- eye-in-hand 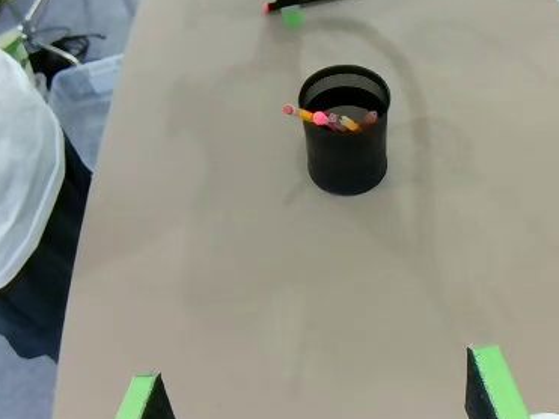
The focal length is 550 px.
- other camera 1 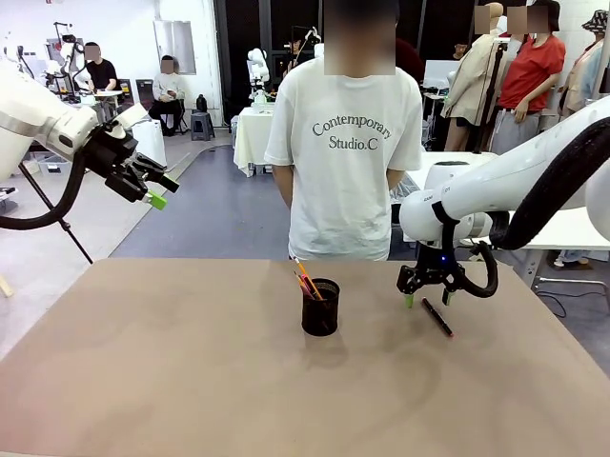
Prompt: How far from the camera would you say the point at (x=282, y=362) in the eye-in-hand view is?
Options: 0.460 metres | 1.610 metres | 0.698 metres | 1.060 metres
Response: 0.460 metres

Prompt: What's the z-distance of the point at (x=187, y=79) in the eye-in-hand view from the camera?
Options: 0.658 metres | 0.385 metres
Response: 0.658 metres

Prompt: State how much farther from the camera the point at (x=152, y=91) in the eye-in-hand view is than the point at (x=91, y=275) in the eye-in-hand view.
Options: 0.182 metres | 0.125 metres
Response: 0.125 metres

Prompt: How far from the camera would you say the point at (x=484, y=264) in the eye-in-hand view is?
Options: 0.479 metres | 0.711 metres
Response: 0.479 metres

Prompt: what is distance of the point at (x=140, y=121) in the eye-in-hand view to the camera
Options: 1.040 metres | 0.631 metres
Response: 0.631 metres

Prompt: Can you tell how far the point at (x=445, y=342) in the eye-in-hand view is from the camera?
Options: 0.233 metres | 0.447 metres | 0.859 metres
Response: 0.447 metres

